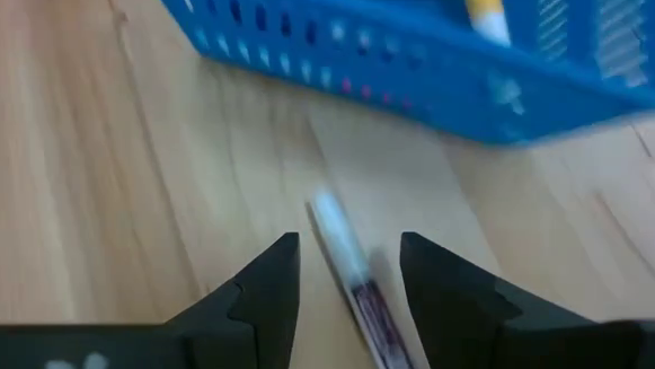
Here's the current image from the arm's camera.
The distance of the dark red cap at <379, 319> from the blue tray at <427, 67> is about 7.6 cm.
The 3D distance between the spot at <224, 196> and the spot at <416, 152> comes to 7.1 cm.
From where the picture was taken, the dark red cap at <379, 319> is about 11.5 cm away.
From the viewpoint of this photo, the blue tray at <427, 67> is 9.9 cm away.
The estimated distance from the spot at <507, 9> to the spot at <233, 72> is 12.2 cm.
